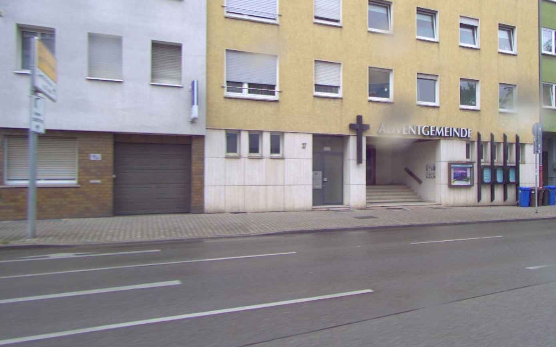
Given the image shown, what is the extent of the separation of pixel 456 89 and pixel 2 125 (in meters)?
17.7

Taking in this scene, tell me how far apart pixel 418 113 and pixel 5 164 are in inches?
609

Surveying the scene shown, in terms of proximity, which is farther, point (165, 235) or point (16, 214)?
point (16, 214)

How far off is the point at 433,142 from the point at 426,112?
1604 millimetres

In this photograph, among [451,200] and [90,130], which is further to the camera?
[451,200]

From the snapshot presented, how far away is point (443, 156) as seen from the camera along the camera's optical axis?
17746 mm

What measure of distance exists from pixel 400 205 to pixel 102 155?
37.5 feet

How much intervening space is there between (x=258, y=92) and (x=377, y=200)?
668 cm

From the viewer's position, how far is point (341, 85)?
53.3ft

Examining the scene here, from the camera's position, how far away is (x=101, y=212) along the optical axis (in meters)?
13.8

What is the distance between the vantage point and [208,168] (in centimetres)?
1482

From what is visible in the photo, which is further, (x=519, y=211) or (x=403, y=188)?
(x=403, y=188)

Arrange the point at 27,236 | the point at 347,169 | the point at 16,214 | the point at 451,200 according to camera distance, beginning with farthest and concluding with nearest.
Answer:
the point at 451,200
the point at 347,169
the point at 16,214
the point at 27,236

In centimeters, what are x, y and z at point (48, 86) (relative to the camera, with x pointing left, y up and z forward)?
(617, 228, 1147)

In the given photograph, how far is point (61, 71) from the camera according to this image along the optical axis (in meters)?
13.3

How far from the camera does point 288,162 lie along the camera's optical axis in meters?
15.7

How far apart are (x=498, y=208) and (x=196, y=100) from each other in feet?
42.6

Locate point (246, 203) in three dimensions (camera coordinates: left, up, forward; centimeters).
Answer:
(114, -108, 1520)

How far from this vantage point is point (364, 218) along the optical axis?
12936 mm

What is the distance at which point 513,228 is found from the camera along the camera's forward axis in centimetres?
1076

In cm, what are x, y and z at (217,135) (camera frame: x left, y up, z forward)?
(219, 135, 1490)

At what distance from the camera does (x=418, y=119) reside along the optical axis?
17341 millimetres

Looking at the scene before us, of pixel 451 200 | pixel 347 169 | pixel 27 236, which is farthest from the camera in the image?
pixel 451 200
